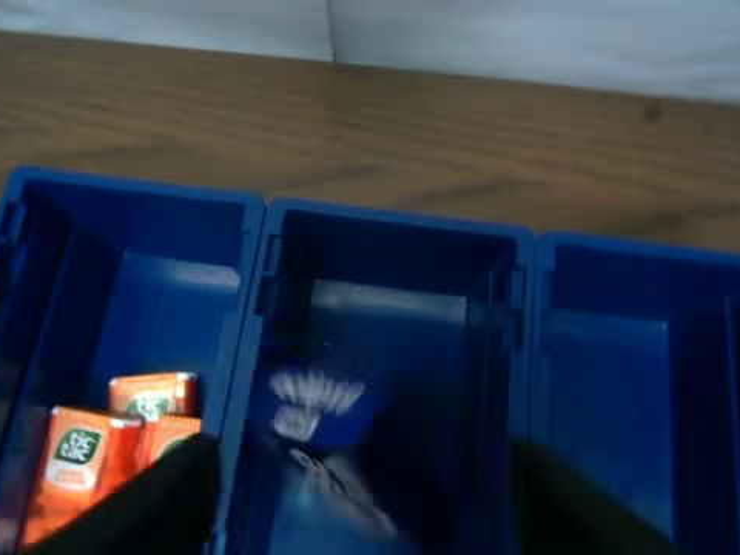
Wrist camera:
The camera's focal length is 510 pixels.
Input: Measure the surface at column 13, row 458 to the surface at column 218, row 36, straight line.
(A) 0.244 m
(B) 0.401 m
Output: A
Input: Range to the surface at column 30, row 278?
(A) 0.365 m
(B) 0.204 m
(C) 0.652 m
(D) 0.114 m
Output: B
Input: Is the surface at column 2, row 363 nearer to the point the photo was taken from than the surface at column 558, row 498?
(A) Yes
(B) No
Output: B
Input: Camera-to-surface at column 218, row 36 range?
(A) 0.300 m
(B) 0.144 m
Output: A
Input: What is the distance between the surface at column 558, row 498 and the surface at column 666, row 486, measured point to point?
(A) 0.431 m
(B) 0.215 m
(C) 0.108 m
Output: B
Input: Verify: the surface at column 13, row 458 has smaller depth from the camera than the surface at column 666, row 486.
(A) No
(B) Yes
Output: B
Input: What depth would a depth sensor at the camera report for the surface at column 99, row 204?
(A) 0.307 m
(B) 0.144 m
(C) 0.210 m
(D) 0.099 m
Output: C
Input: how far is the surface at column 30, row 278 from the surface at column 2, row 363 in real life
(A) 0.035 m
(B) 0.020 m
Output: A
